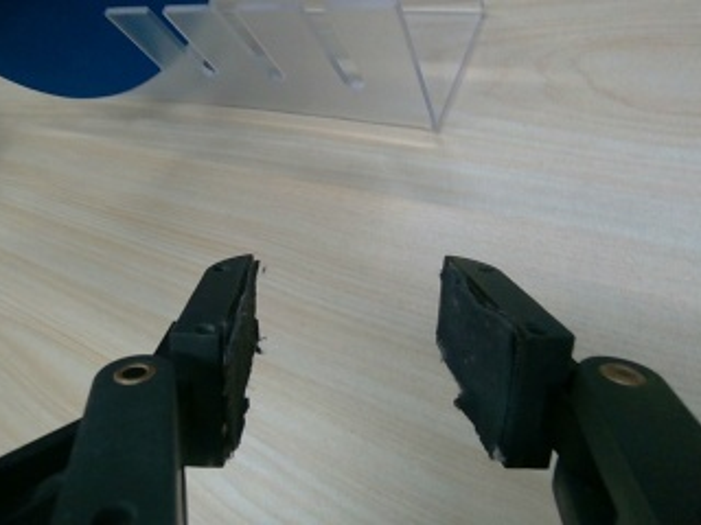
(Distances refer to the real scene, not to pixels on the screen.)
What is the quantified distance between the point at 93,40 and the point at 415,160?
0.159 meters

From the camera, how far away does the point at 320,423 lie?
0.176m

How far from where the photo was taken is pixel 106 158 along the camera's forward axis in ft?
0.897

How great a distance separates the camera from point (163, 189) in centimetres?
24.7

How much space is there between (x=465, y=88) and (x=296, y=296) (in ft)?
0.370

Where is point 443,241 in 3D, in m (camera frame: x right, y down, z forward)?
(0.035, -0.008, 0.186)

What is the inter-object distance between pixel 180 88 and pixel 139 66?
0.026 metres

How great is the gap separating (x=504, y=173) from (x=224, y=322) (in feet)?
0.473

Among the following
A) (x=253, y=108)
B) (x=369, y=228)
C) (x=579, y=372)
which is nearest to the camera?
(x=579, y=372)

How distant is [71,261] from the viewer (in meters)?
0.253

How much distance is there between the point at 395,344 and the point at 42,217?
23.4 cm

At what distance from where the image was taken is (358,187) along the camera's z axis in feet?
0.677

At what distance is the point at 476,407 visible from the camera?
0.089 m

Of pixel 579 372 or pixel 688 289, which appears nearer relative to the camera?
pixel 579 372

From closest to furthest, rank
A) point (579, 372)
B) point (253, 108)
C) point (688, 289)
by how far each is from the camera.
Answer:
1. point (579, 372)
2. point (688, 289)
3. point (253, 108)

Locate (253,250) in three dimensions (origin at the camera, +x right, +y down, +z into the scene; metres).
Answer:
(-0.044, -0.005, 0.213)

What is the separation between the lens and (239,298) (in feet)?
0.281

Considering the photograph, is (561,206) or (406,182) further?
(406,182)

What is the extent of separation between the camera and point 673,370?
0.149 meters

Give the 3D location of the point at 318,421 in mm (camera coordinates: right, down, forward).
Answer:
(-12, 59, 177)

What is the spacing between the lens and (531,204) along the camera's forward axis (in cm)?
18.0

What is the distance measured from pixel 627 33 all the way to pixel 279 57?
13.4 centimetres
